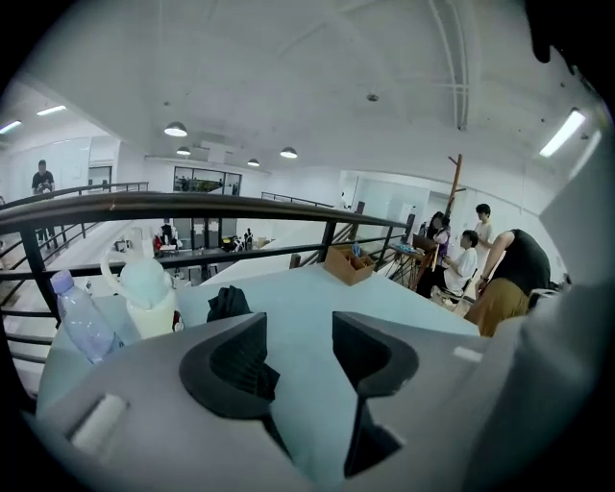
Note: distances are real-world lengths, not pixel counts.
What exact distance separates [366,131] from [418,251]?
11.291ft

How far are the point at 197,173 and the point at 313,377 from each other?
25.197 feet

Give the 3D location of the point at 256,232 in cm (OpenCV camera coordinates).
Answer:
(-269.9, -64.3, 799.8)

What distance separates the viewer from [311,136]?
14.208 ft

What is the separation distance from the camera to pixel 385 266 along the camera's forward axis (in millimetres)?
2588

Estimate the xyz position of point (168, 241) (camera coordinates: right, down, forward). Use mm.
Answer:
(-6290, -77, 5328)

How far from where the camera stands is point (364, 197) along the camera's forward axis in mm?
5328

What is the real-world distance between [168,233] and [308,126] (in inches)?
287.23

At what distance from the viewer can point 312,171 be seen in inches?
198.18

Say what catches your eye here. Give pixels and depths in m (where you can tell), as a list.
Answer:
- umbrella (228, 302)
- table (384, 311): 0.450 m

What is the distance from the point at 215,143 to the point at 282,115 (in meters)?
2.901

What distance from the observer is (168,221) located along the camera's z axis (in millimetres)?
5164

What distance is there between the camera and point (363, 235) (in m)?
4.573

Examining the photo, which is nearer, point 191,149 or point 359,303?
point 359,303

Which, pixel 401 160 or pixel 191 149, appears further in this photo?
pixel 191 149

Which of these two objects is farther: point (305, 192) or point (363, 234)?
point (305, 192)

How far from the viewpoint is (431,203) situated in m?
3.793

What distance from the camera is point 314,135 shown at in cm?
424.9
